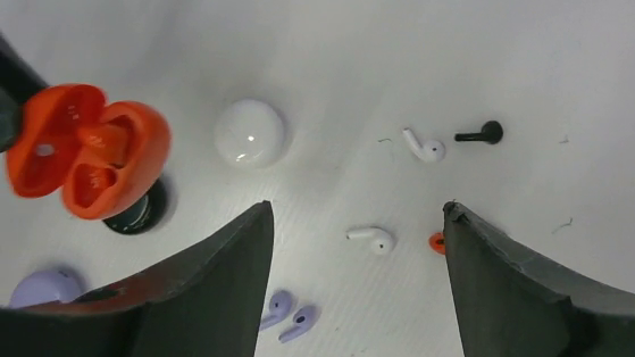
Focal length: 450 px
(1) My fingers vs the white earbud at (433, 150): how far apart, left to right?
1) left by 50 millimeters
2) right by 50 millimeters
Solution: 2) right by 50 millimeters
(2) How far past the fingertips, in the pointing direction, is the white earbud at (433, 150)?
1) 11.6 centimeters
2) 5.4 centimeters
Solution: 1) 11.6 centimeters
